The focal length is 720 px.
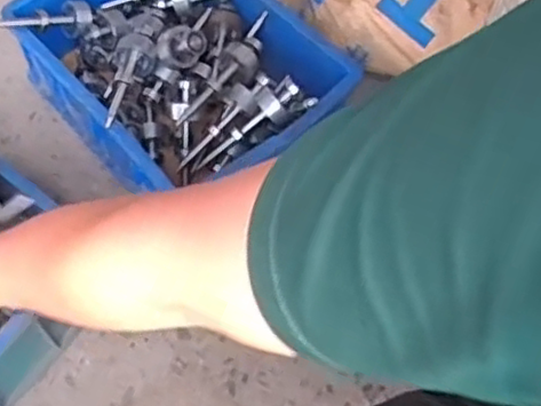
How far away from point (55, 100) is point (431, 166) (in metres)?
0.86

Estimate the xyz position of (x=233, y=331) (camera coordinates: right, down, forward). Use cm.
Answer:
(-1.9, 6.4, 36.3)

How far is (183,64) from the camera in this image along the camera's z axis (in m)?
0.89

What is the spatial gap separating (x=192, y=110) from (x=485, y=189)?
68.2 centimetres

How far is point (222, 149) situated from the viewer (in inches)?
35.23

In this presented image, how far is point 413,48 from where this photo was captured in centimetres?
94.7

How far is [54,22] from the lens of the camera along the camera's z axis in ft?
3.01

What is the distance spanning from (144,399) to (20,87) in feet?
1.66

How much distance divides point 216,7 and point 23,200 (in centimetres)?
44.5

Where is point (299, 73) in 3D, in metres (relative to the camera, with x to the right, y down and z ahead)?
(0.036, -0.174, 0.976)

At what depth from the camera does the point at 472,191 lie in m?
0.22

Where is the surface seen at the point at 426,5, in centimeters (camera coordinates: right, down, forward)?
(18.9, -24.6, 92.2)

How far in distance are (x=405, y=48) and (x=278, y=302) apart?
702mm

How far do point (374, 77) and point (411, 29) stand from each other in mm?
104

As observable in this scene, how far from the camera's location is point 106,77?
975mm

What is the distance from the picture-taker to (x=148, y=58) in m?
0.87

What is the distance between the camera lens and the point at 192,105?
0.87m

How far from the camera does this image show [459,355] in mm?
245
